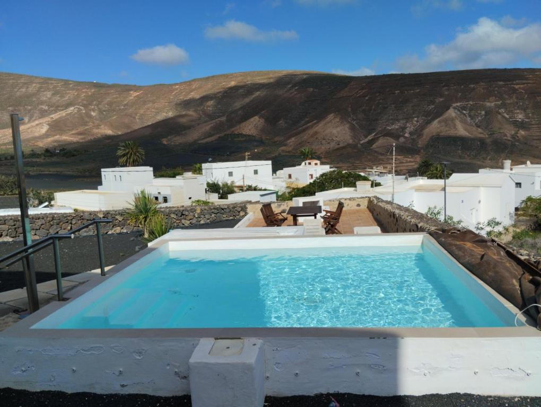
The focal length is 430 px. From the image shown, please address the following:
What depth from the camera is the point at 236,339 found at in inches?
115

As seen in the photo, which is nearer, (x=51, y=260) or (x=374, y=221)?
(x=51, y=260)

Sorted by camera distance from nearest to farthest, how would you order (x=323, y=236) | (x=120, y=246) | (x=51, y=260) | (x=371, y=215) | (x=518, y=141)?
(x=323, y=236), (x=51, y=260), (x=120, y=246), (x=371, y=215), (x=518, y=141)

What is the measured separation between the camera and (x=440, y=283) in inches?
214

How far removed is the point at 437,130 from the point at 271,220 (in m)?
71.0

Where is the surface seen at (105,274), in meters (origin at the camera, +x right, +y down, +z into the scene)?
(-2.02, 0.87, 5.27)

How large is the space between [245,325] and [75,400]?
2.06m

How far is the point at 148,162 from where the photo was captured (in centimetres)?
7575

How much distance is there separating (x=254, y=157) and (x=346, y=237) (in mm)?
65360

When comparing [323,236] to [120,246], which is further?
[120,246]

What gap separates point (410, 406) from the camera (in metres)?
2.71

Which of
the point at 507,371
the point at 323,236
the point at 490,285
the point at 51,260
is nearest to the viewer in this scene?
the point at 507,371

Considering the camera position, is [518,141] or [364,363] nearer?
[364,363]

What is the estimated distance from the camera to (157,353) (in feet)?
9.82

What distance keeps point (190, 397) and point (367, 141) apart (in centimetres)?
7476

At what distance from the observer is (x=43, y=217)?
42.9 ft

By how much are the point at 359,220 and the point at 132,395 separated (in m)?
10.1

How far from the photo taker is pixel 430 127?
76.1 meters

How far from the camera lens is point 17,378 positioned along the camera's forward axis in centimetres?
310

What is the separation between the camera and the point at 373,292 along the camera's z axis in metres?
5.42

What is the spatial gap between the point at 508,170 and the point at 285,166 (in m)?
32.4

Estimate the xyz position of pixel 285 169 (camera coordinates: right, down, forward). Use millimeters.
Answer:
(1743, -3884, 49469)

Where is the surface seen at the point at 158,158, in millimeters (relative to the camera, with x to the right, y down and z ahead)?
(-20417, -8196, 78438)
